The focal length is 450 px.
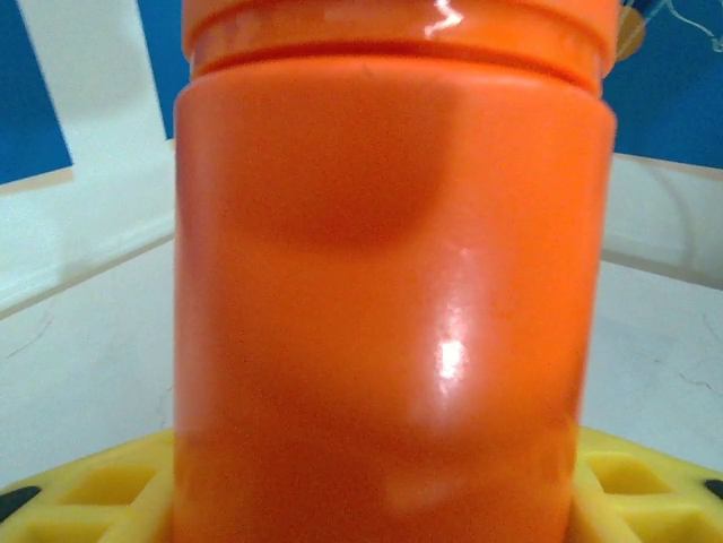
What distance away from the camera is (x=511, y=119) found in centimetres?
4.6

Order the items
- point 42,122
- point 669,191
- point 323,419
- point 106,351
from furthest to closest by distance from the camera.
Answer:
1. point 669,191
2. point 42,122
3. point 106,351
4. point 323,419

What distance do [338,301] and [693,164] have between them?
0.65 m

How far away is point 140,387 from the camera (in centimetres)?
38.6

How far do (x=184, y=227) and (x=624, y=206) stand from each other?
0.66 meters

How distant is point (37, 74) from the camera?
17.74 inches

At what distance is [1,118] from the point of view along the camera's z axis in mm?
435

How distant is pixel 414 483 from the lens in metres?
0.05

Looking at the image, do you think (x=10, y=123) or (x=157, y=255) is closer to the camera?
(x=10, y=123)

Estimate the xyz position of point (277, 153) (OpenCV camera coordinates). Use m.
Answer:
(-0.009, -0.012, 0.046)

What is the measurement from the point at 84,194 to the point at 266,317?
0.58m

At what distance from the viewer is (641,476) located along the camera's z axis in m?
0.07

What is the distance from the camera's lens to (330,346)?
1.85 inches

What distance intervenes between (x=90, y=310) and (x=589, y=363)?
514 mm

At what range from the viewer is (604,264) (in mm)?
580

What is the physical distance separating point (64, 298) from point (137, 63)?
11.44 inches

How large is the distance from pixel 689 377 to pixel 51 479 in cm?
48.7

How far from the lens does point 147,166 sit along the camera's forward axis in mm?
579

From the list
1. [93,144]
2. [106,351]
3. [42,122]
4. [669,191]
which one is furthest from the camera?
[669,191]

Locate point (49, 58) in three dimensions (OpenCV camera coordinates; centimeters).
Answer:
(-32.4, -22.0, 45.5)

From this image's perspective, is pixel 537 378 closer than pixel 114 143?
Yes

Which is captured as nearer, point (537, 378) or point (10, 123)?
point (537, 378)

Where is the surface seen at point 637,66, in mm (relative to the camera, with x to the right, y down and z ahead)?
(329, -244, 524)
